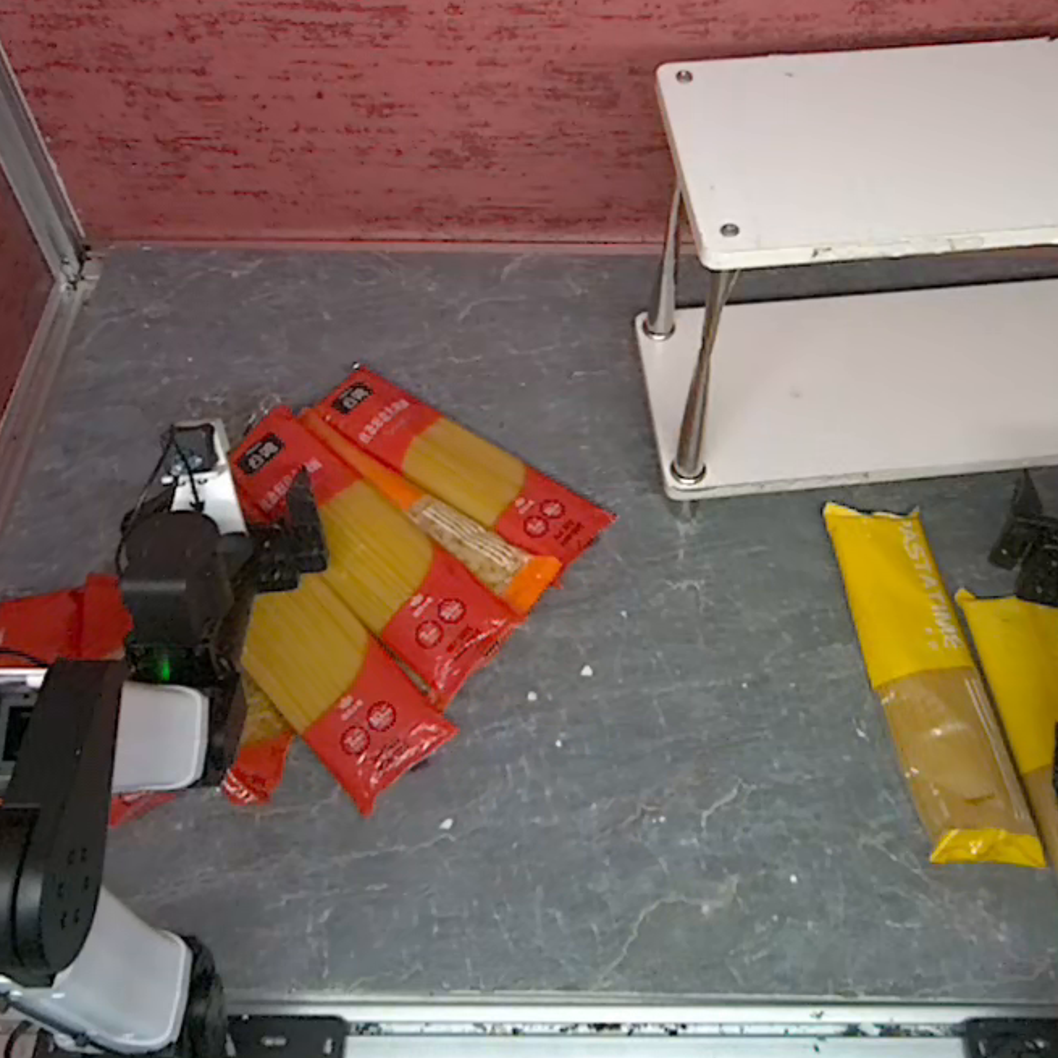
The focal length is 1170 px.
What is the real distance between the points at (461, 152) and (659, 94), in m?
0.354
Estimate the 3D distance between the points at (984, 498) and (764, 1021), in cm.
47.9
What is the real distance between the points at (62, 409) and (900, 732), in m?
0.811
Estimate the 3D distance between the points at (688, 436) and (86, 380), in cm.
59.9
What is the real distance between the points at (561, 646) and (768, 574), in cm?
18.7
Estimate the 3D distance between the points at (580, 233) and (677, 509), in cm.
36.4
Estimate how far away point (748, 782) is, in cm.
88.1
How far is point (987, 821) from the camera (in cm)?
84.0
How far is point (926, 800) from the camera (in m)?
0.858
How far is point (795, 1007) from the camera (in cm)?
79.5
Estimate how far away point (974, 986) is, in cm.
79.9
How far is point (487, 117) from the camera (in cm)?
112.9
